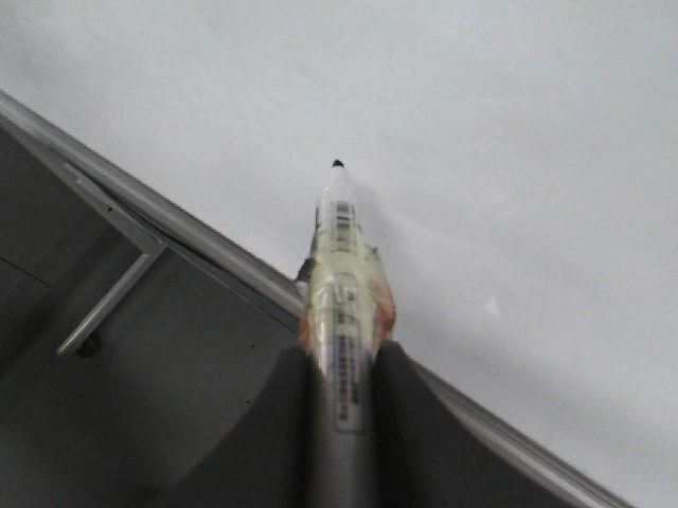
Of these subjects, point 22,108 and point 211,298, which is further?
point 211,298

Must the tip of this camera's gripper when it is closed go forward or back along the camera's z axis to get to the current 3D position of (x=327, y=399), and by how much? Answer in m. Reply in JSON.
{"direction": "back", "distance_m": 0.020}

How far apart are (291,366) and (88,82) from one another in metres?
0.27

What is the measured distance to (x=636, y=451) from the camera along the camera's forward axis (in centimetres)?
20.3

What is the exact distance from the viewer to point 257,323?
1150 mm

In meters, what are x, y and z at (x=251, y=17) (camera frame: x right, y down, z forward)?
(-0.038, -0.093, 0.216)

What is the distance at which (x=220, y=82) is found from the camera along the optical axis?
0.790 ft

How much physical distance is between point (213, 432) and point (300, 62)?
1.00 meters

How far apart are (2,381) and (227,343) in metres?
0.51

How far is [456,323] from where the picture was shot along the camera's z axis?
0.23 meters

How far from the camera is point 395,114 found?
0.20 m

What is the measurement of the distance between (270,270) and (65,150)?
0.559 feet

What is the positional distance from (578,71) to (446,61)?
0.04 metres

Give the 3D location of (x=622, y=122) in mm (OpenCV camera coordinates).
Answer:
(82, -36, 155)

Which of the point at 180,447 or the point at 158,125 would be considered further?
the point at 180,447

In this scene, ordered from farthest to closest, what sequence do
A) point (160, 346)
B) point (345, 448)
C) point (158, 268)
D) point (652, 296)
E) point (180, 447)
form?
point (158, 268) > point (160, 346) > point (180, 447) > point (652, 296) > point (345, 448)

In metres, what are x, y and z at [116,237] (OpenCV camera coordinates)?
(-0.516, -0.012, 1.185)

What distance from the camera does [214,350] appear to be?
3.732 feet

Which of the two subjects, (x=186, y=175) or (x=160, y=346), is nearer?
(x=186, y=175)

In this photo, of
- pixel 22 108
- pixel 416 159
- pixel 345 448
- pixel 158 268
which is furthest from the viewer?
pixel 158 268

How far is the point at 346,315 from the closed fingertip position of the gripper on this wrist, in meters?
0.01

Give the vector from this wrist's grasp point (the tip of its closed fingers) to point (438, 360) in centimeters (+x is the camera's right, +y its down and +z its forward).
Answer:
(4.4, 2.3, 12.5)

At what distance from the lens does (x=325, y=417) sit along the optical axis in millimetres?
94

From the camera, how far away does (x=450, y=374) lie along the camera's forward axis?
0.793ft

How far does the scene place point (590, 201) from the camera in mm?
170

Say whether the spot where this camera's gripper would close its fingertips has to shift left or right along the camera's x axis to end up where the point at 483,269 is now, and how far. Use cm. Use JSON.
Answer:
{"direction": "right", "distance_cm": 5.5}

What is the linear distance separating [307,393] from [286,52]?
159 mm
